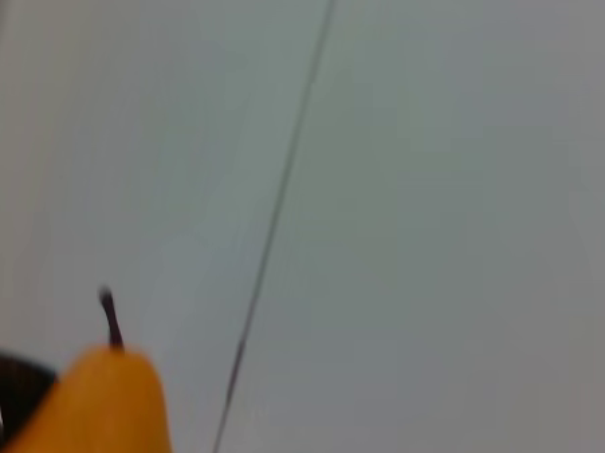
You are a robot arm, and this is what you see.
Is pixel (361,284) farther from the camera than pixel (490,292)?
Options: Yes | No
Yes
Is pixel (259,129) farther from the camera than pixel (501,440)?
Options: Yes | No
Yes
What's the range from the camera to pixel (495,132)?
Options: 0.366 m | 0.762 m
0.366 m
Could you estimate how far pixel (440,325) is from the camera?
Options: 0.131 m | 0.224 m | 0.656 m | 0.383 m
0.383 m
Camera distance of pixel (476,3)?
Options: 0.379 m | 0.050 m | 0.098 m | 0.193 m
0.379 m
